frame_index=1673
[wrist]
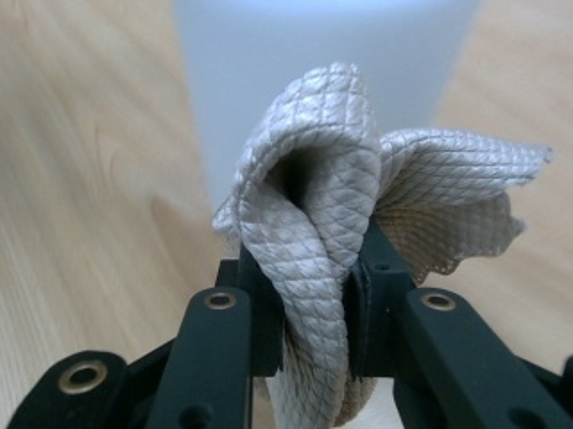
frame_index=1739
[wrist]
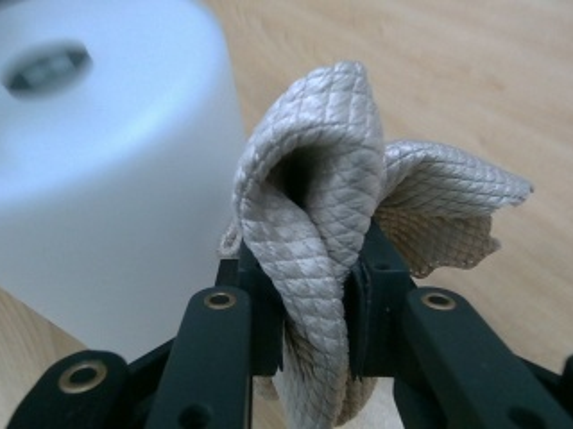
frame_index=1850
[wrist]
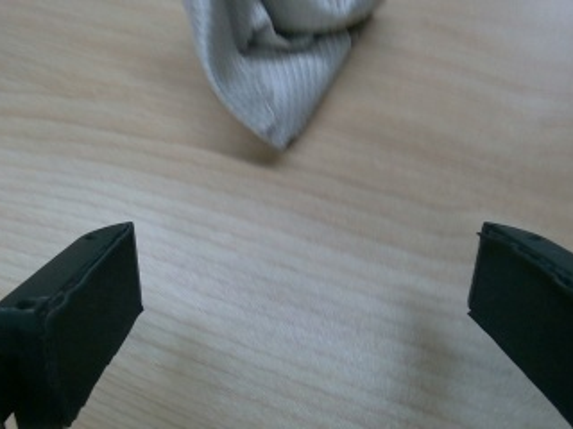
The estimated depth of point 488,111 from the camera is 6.0 in.
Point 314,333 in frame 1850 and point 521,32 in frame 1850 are 6.4 in apart.
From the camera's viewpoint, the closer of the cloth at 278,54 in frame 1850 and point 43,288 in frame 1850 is point 43,288 in frame 1850.
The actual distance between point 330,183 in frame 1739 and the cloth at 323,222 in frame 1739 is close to 0.3 in.
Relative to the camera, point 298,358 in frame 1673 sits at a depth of 3.2 in.
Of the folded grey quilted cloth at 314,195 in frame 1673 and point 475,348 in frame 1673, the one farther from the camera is the folded grey quilted cloth at 314,195 in frame 1673.
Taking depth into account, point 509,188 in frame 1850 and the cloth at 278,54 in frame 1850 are 3.9 in apart.
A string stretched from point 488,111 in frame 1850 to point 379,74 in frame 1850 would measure 1.8 in.
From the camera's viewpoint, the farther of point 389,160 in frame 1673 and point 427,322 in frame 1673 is point 389,160 in frame 1673.
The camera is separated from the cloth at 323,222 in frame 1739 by 3.2 in.
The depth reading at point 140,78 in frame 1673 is 10.0 in.
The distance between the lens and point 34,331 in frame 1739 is 6.8 in.
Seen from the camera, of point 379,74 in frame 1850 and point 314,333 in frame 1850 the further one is point 379,74 in frame 1850.
